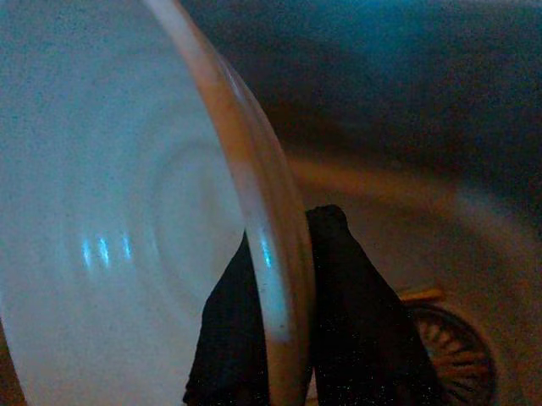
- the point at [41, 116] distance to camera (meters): 0.134
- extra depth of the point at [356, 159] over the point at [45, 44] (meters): 0.213
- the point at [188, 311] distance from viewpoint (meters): 0.147
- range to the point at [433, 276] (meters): 0.288
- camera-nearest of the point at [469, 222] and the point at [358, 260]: point at [358, 260]
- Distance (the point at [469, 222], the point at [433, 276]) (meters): 0.061
